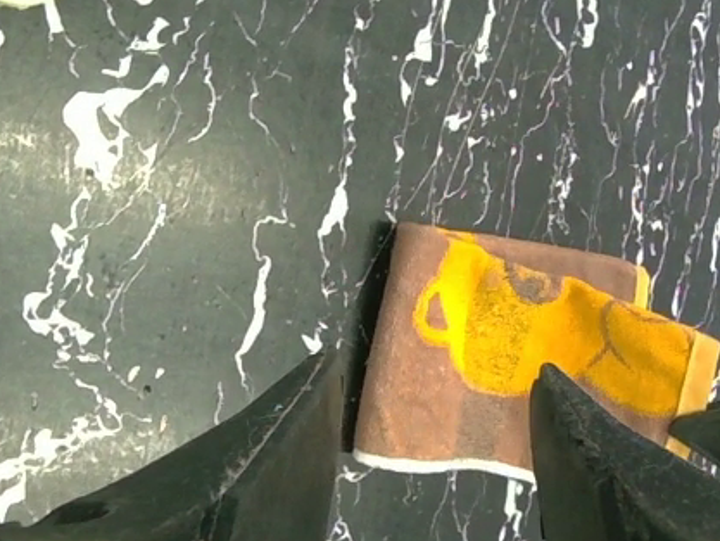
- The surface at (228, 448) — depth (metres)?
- 0.095 m
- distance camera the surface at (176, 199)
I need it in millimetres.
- 341 mm
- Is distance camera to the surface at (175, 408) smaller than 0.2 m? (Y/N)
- N
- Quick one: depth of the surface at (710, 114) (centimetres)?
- 62.7 cm
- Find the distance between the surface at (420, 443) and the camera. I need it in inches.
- 16.8 in
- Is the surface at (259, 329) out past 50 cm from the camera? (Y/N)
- N
